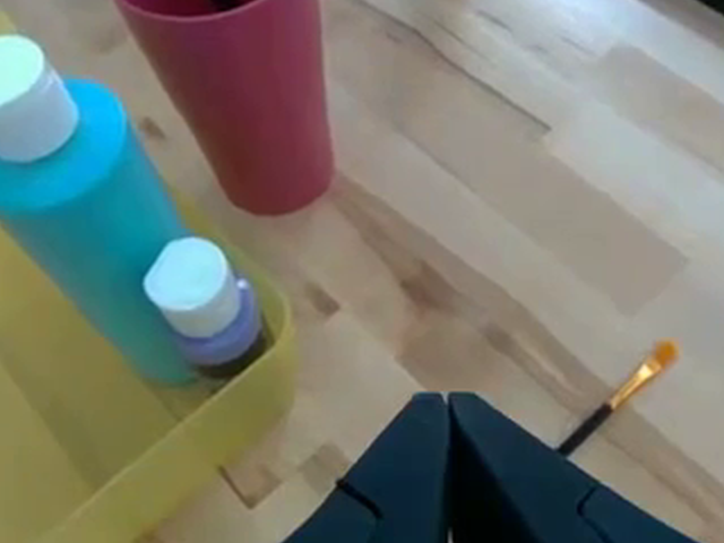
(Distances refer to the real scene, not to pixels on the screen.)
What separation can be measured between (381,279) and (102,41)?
23.2cm

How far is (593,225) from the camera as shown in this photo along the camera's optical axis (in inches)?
13.56

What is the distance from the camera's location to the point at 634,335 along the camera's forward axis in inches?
12.39

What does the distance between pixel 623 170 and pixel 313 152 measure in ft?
0.496

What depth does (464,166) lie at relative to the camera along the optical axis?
369 mm

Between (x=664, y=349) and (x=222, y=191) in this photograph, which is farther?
(x=222, y=191)

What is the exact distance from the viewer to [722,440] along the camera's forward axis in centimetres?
28.8

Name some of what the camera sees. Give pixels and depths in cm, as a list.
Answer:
- brush (621, 392): 30.2 cm

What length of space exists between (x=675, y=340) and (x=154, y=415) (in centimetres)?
22.7

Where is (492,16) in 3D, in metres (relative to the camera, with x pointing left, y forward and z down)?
(-0.074, 0.419, -0.143)

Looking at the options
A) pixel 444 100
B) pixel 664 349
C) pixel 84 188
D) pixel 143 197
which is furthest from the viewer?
pixel 444 100

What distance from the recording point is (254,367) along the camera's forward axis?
251mm

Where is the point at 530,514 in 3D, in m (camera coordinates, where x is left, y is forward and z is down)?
(-0.016, 0.069, 0.023)

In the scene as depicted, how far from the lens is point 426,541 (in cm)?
6.3

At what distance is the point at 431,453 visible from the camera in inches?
3.24

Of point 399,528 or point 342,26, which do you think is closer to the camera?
point 399,528

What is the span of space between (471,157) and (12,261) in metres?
0.233

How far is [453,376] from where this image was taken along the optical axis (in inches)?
12.38
